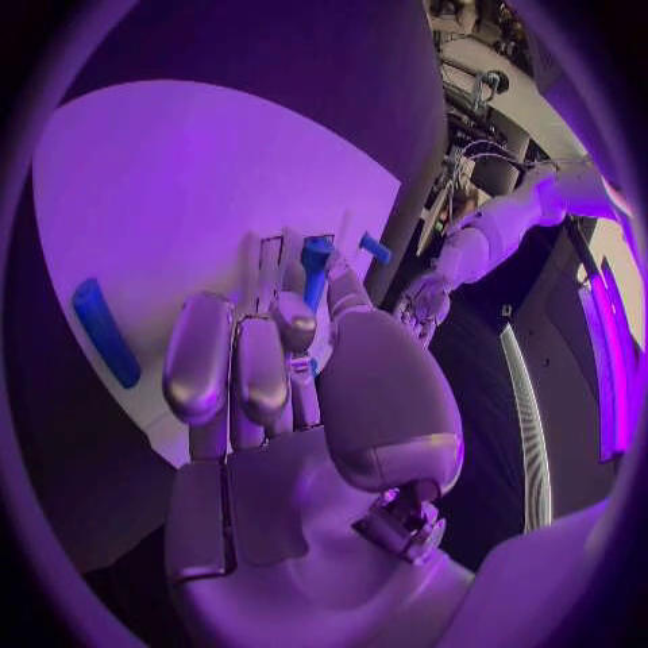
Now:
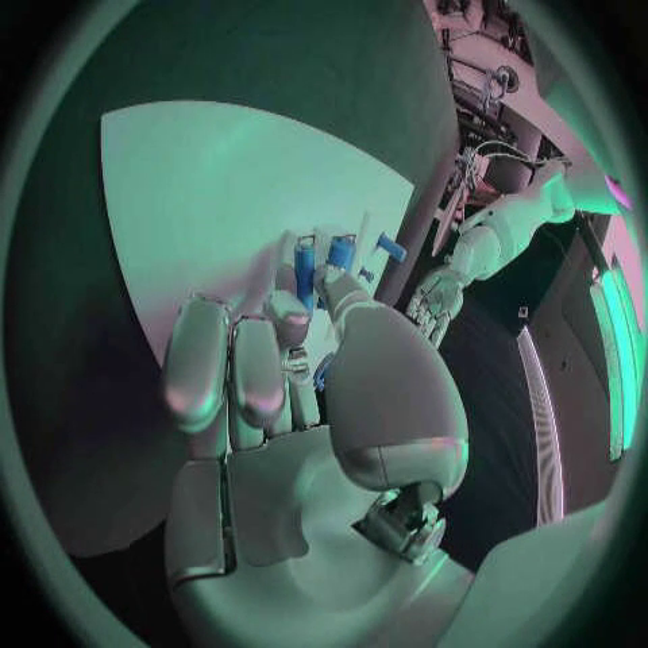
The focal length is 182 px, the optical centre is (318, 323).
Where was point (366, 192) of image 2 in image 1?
[347, 187]
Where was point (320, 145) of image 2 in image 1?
[291, 129]
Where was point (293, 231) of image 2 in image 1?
[259, 232]
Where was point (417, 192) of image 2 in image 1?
[403, 191]
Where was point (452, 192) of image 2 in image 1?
[438, 192]
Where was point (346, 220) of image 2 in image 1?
[324, 219]
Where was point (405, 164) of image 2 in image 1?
[391, 159]
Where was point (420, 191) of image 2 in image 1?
[406, 190]
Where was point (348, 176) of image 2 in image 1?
[326, 168]
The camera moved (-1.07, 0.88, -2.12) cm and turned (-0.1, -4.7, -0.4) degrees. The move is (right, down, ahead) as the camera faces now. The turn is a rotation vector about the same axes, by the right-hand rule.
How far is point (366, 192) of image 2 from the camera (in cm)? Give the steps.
Match in image 1: (347, 187)
Lens distortion: too large to triangulate
Estimated depth ≈ 18.1 cm
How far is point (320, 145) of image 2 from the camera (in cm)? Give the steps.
Match in image 1: (291, 129)
Lens distortion: too large to triangulate
Estimated depth ≈ 11.1 cm
